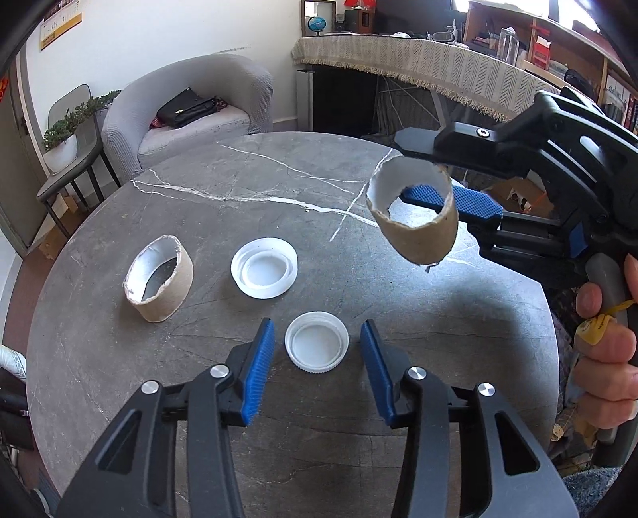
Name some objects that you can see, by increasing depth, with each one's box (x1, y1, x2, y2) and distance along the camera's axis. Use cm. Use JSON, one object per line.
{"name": "white plastic bottle cap", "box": [284, 312, 349, 373], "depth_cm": 12.4}
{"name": "white plastic bottle cap", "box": [231, 237, 298, 299], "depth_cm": 15.0}
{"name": "gray armchair", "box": [101, 54, 273, 182], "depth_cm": 64.8}
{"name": "black bag", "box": [157, 87, 217, 128], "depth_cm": 83.3}

